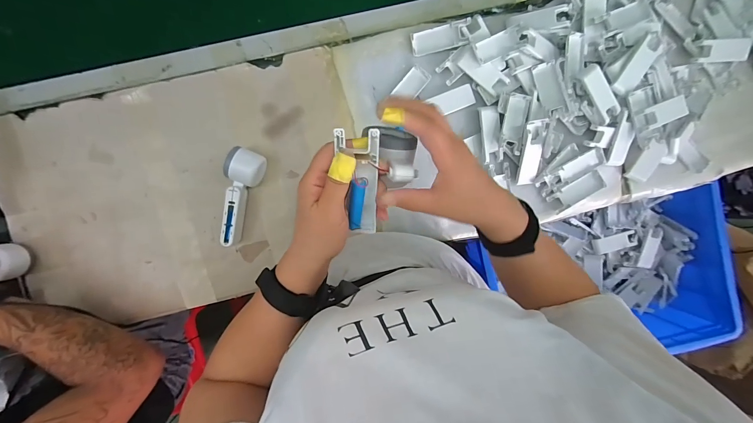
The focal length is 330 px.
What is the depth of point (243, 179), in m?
0.547
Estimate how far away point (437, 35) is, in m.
0.578
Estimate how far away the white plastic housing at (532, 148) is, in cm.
59.7
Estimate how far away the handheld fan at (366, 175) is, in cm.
32.5
